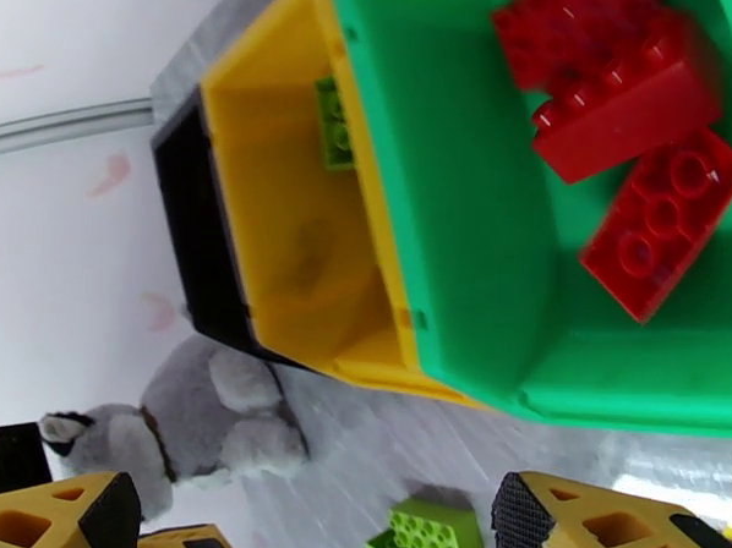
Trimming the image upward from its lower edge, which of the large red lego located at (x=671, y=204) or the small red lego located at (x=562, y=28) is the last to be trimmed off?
the small red lego
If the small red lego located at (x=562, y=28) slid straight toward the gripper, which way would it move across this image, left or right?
left
